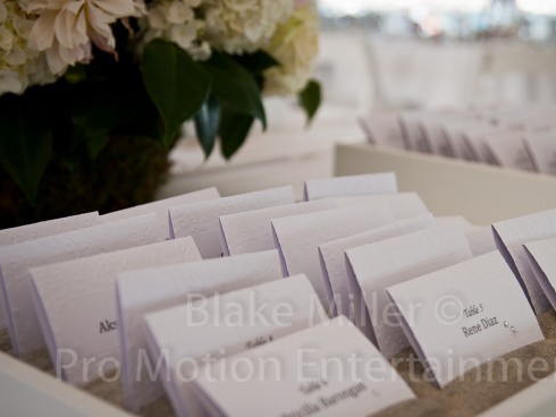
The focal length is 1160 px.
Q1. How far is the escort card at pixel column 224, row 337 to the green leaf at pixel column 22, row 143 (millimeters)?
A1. 320 mm

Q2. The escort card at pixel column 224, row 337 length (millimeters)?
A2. 90 mm

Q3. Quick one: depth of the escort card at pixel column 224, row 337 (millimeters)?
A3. 602 mm

